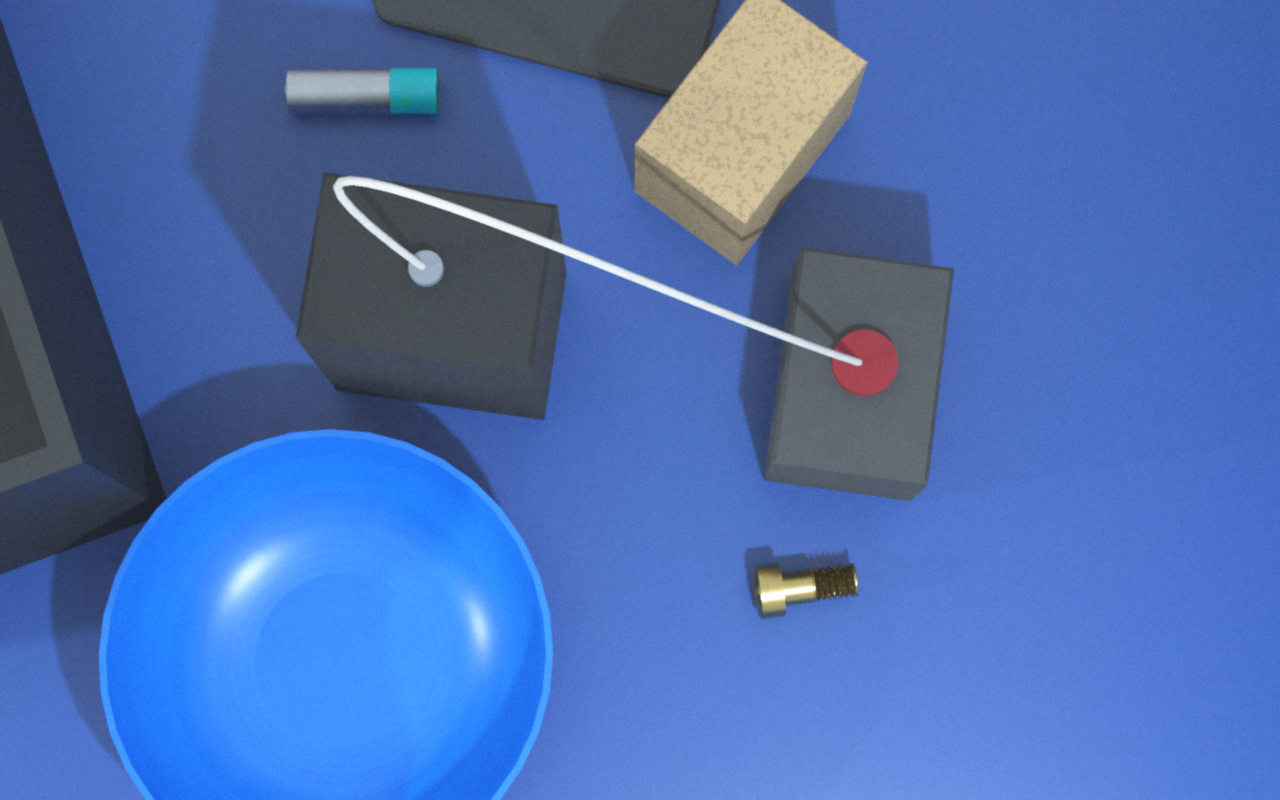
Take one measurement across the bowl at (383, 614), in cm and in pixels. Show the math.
Actual size ≈ 19.2 cm
Edges: (104, 614), (549, 614)
Size in the image = 549 - 104 = 445 px
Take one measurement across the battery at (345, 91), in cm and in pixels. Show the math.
Actual size ≈ 7.2 cm
Edges: (285, 91), (439, 91)
Size in the image = 439 - 285 = 154 px
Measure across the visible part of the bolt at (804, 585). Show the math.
Actual size ≈ 4.7 cm
Edges: (754, 592), (856, 579)
Size in the image = √((856 - 754)² + (592 - 579)²) = 103 px
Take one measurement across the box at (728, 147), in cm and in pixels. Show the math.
Actual size ≈ 11.4 cm
Edges: (674, 220), (818, 28)
Size in the image = √((818 - 674)² + (220 - 28)²) = 240 px
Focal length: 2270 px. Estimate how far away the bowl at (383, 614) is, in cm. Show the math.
Depth = focal length × actual size / size in the image = 2270 × 19.2 / 445 = 97.9 cm
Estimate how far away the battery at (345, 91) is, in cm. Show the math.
Depth = focal length × actual size / size in the image = 2270 × 7.2 / 154 = 106.1 cm
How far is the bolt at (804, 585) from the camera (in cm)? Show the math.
Depth = focal length × actual size / size in the image = 2270 × 4.7 / 103 = 103.6 cm
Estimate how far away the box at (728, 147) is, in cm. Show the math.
Depth = focal length × actual size / size in the image = 2270 × 11.4 / 240 = 107.8 cm
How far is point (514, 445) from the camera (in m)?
1.05
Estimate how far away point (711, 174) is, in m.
0.99
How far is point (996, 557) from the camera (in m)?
1.04
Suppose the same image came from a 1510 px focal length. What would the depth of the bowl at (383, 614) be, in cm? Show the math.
Depth = focal length × actual size / size in the image = 1510 × 19.2 / 445 = 65.2 cm
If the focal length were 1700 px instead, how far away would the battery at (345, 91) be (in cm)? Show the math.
Depth = focal length × actual size / size in the image = 1700 × 7.2 / 154 = 79.5 cm
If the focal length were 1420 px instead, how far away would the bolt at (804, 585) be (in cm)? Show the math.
Depth = focal length × actual size / size in the image = 1420 × 4.7 / 103 = 64.8 cm
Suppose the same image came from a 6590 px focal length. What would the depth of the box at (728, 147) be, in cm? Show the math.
Depth = focal length × actual size / size in the image = 6590 × 11.4 / 240 = 313.0 cm
